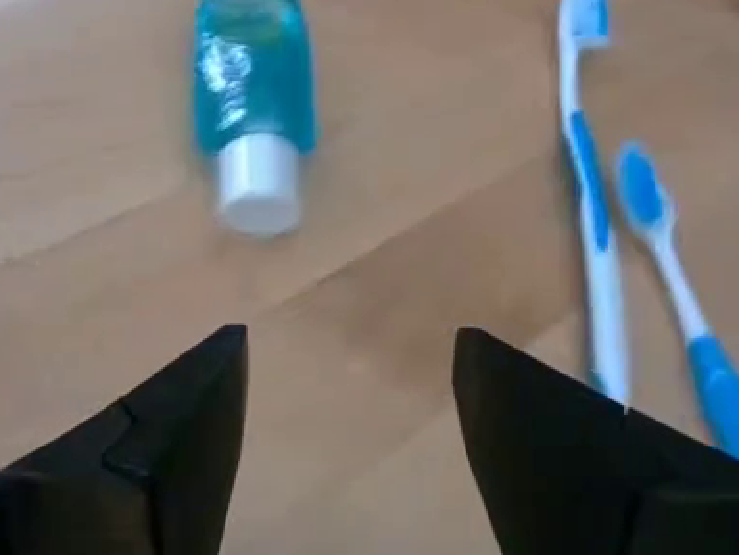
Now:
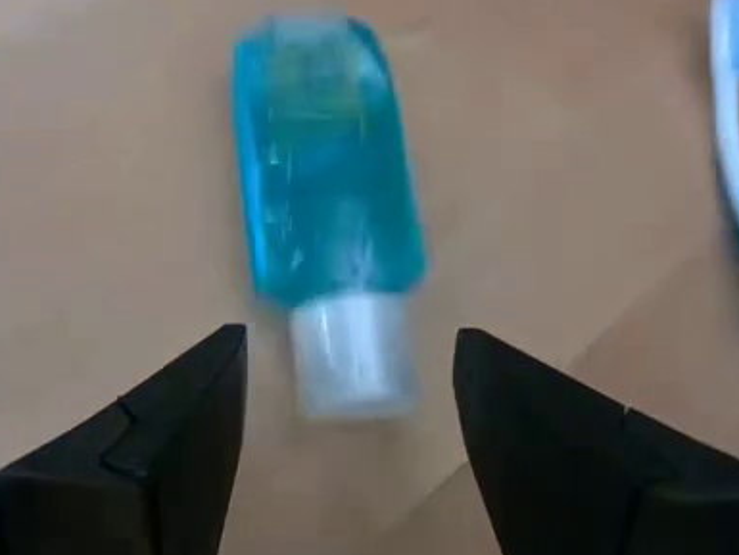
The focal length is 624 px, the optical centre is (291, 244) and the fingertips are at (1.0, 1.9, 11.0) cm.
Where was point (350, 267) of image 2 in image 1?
[258, 123]
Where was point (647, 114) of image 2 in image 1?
[506, 67]
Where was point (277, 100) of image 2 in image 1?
[223, 29]
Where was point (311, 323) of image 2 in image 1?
[228, 157]
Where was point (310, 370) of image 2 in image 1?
[226, 187]
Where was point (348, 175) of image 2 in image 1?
[265, 74]
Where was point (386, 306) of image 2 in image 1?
[282, 145]
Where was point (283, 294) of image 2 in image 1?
[212, 145]
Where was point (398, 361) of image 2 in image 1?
[290, 182]
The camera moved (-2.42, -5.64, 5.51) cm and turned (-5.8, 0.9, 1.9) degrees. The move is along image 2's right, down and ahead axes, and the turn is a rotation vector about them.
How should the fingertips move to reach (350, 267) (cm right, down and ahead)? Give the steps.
Match in image 1: (258, 123)
Lens distortion: small
With the camera's turn undone = (258, 123) rotated by (5.8, -0.9, -1.9) degrees = (242, 57)
Disparity in y = 57 - 267 = -210 px
Pixels from centre = 57 - 244 = -187 px
Depth = (focal length · move down - pixels from centre · move ahead) / disparity = (624 · (-5.64) - (-187) · 5.51) / (-210) = (-3519.36 - (-1030.37)) / (-210) = -2488.99 / (-210) = 11.9 cm
Right of the camera = (x - centre x) · depth / focal length = (350 - 291) · 11.9 / 624 = 1.1 cm
Down from the camera = (y - centre y) · depth / focal length = (267 - 244) · 11.9 / 624 = 0.4 cm
Offset = (right, down, depth) - fingertips = (1.1, 0.4, 11.9) - (1.0, 1.9, 11.0) = (0.1, -1.5, 0.9) cm
Between the fingers? maybe
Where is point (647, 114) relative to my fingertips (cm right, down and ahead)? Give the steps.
Match in image 1: (506, 67)
Lens distortion: small
With the camera's turn undone = (506, 67) rotated by (5.8, -0.9, -1.9) degrees = (495, -10)
Disparity in x = 495 - 647 = -152 px
Pixels from centre = 495 - 291 = 204 px
Depth = (focal length · move right - pixels from centre · move ahead) / disparity = (624 · (-2.42) - 204 · 5.51) / (-152) = (-1510.08 - 1124.04) / (-152) = -2634.12 / (-152) = 17.3 cm
Right of the camera = (x - centre x) · depth / focal length = (647 - 291) · 17.3 / 624 = 9.9 cm
Down from the camera = (y - centre y) · depth / focal length = (114 - 244) · 17.3 / 624 = -3.6 cm
Offset = (right, down, depth) - fingertips = (9.9, -3.6, 17.3) - (1.0, 1.9, 11.0) = (8.9, -5.5, 6.3) cm
Between the fingers? no
